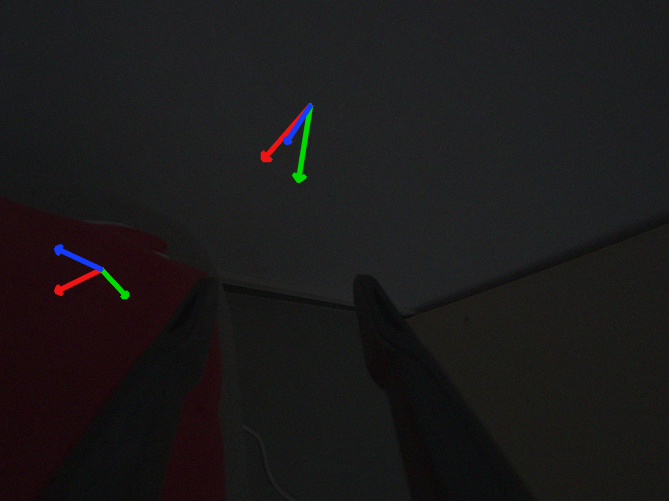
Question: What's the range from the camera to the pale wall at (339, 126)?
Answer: 13.2 in.

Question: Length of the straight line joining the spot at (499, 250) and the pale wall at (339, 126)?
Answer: 17.2 in.

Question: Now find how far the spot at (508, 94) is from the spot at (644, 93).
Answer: 6.6 in.

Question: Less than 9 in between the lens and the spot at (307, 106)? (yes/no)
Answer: No.

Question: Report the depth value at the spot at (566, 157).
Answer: 17.7 in.

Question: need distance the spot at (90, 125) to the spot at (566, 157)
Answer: 20.5 in.

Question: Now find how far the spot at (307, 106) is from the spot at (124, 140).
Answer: 6.5 in.

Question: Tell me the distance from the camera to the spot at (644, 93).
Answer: 15.3 in.

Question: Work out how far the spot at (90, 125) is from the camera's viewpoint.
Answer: 10.6 in.

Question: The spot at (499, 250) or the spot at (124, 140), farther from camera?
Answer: The spot at (499, 250).

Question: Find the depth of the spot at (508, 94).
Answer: 13.8 in.

